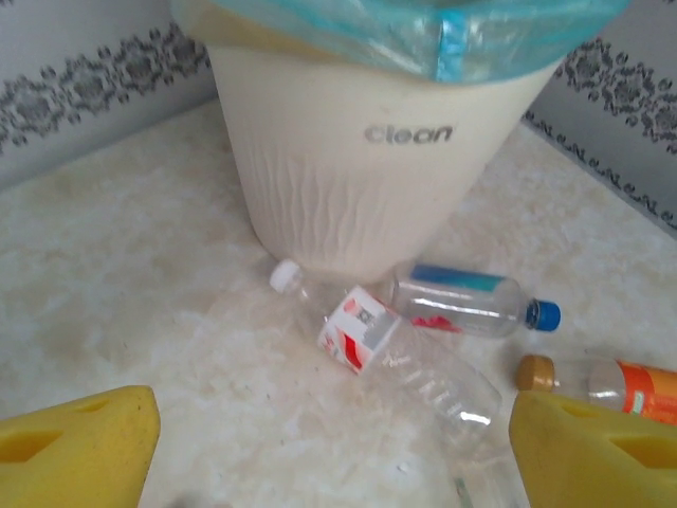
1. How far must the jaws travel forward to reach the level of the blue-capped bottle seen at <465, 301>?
26.1 cm
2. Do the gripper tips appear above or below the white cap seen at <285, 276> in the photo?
Below
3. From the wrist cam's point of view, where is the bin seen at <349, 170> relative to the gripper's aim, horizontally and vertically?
Right: 0.9 cm and up: 0.5 cm
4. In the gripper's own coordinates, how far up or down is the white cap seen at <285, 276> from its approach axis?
Down: 11.6 cm
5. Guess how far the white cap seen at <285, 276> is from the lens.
39.1 cm
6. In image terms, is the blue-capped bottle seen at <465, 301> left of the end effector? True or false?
False
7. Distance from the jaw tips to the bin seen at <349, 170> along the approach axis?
19.2 cm
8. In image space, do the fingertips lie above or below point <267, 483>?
Above
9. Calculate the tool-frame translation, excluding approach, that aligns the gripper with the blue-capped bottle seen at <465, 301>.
Right: 12.2 cm and down: 13.4 cm
